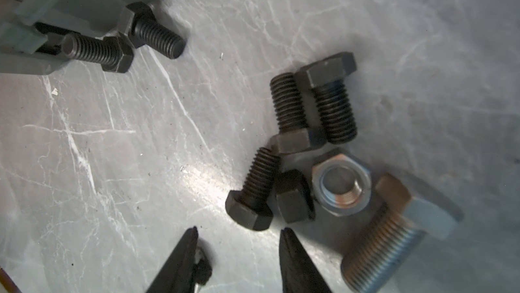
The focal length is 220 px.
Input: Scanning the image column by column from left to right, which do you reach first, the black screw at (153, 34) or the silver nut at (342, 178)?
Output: the black screw
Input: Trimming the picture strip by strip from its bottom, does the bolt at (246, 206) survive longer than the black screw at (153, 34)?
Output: no
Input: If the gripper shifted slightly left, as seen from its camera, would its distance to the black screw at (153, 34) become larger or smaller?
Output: smaller
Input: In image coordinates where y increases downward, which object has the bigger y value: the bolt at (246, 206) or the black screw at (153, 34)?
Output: the bolt
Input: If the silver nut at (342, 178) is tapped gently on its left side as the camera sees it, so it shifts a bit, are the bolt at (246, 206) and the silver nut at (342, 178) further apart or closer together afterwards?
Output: further apart
